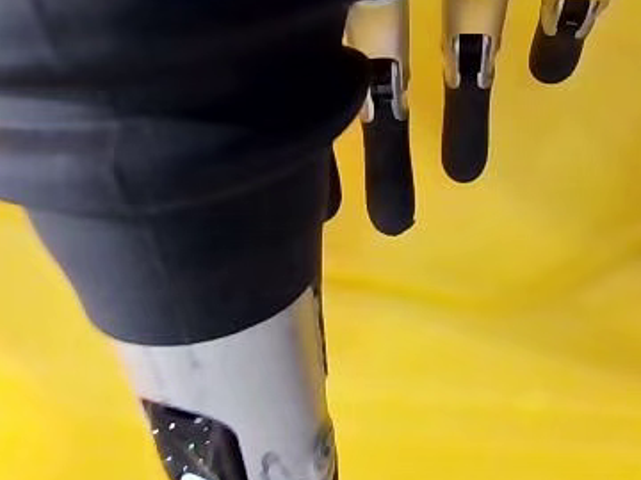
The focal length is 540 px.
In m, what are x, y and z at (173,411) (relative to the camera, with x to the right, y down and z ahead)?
(-0.019, 0.022, 0.076)

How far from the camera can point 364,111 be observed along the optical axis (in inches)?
5.73

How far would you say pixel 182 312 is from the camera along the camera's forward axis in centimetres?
6.5

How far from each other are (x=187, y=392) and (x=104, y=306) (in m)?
0.015

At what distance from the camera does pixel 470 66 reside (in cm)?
13.5

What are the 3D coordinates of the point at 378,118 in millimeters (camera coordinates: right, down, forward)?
(16, -33, 144)

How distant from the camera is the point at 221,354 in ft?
0.224

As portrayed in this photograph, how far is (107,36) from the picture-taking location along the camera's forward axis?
46 mm

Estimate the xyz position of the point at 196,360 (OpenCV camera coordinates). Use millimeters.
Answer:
(-15, 14, 69)

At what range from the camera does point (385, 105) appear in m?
0.141

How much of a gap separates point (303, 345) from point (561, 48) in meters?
0.111

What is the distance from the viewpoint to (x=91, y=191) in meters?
0.055

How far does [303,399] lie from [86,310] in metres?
0.030

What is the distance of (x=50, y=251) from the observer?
0.065 m

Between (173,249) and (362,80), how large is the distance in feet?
0.090

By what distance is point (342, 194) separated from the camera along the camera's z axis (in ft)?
0.556

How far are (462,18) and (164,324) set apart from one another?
0.326 ft

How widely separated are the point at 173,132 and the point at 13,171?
18 millimetres
